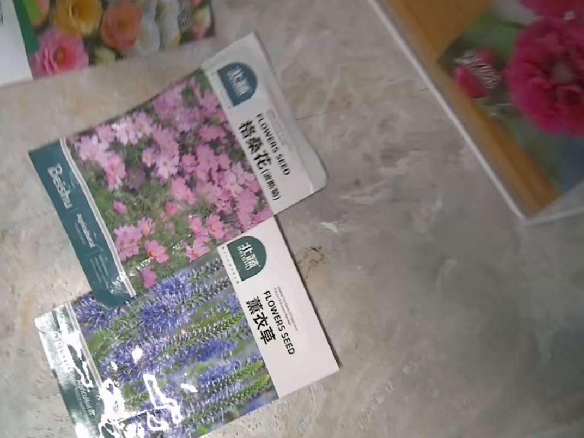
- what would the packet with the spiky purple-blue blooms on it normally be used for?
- holding seeds for planting
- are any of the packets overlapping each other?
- yes, two of them are
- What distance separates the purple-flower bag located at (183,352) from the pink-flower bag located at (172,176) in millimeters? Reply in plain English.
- The straight-line distance between the purple-flower bag located at (183,352) and the pink-flower bag located at (172,176) is 109 millimeters.
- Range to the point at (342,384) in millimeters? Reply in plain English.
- Along the camera's viewing axis, the point at (342,384) is 238 millimeters out.
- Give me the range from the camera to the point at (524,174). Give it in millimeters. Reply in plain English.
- As far as I can tell, the point at (524,174) is 256 millimeters from the camera.
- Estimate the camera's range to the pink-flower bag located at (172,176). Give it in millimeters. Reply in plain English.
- The distance between the camera and the pink-flower bag located at (172,176) comes out to 240 millimeters.
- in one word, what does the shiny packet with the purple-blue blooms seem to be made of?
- plastic
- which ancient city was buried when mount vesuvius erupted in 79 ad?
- pompeii
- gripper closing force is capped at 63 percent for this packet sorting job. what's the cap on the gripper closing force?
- the closing force is capped at 63 percent.
